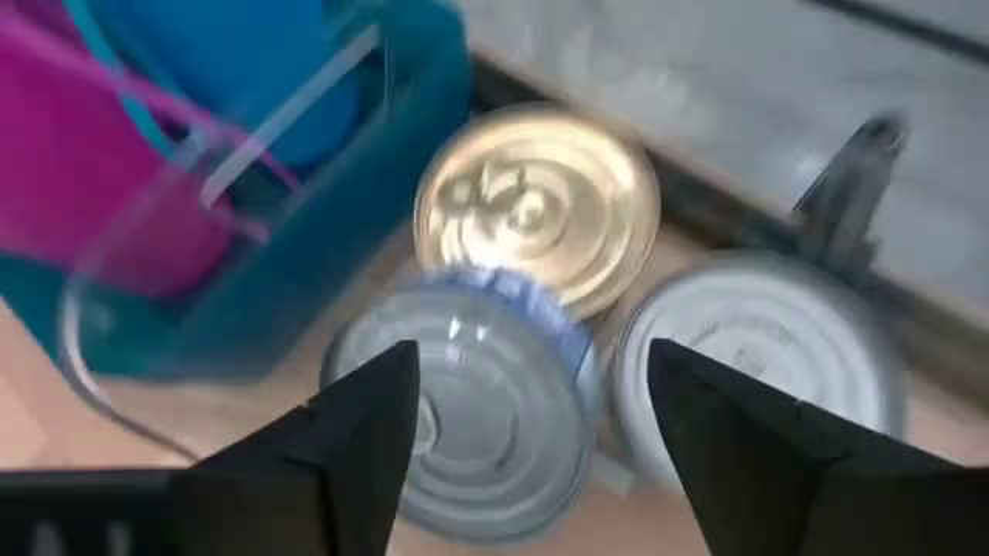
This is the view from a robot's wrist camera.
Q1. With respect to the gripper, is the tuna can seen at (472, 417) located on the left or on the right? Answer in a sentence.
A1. I'd say left.

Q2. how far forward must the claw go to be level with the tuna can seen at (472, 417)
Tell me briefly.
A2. About 0.5 centimeters along the axis.

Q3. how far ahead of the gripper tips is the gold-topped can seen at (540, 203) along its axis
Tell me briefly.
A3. The gold-topped can seen at (540, 203): 8.5 centimeters.

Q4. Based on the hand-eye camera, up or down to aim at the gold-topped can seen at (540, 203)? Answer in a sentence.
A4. The gripper should go up.

